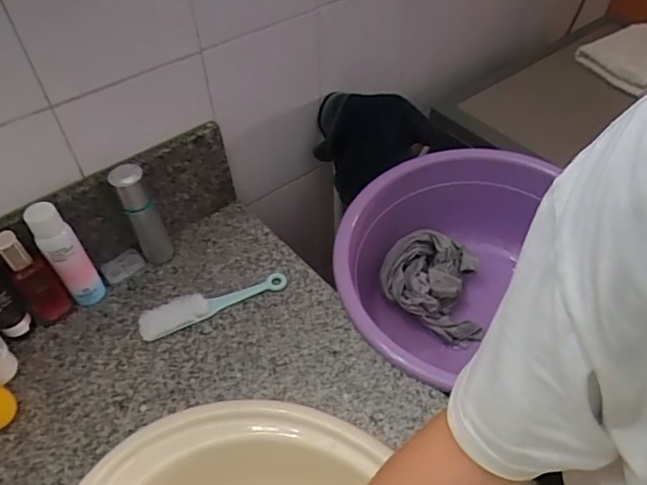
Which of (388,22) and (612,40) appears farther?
(612,40)

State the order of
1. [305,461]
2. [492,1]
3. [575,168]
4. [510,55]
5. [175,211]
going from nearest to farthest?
1. [575,168]
2. [305,461]
3. [175,211]
4. [492,1]
5. [510,55]

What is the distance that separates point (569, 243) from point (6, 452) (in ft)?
2.122

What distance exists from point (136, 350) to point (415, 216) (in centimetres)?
52.2

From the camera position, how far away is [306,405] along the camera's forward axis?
62.2 centimetres

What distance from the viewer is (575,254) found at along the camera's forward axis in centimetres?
27.1

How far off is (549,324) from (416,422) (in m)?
0.352

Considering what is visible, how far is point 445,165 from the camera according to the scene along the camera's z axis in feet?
2.819

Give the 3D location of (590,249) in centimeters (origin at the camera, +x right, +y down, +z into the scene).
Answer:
(13.7, 0.4, 26.2)

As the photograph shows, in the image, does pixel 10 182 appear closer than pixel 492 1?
Yes

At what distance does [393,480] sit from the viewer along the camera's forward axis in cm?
44.1

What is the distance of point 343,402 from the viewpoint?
62.6 centimetres

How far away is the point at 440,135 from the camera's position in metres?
0.956

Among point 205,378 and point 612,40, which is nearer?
point 205,378

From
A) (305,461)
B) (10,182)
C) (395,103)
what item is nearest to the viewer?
(305,461)

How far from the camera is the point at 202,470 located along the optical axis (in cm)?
58.0

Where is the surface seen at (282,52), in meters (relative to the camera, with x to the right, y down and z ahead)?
(-0.064, -0.298, 0.805)

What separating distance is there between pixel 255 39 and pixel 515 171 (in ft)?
1.556

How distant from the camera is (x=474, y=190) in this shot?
36.66 inches

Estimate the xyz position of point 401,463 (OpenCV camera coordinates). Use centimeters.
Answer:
(6.8, 19.2, 44.2)

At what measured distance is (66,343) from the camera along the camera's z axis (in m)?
0.695

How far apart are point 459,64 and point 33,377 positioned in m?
0.924
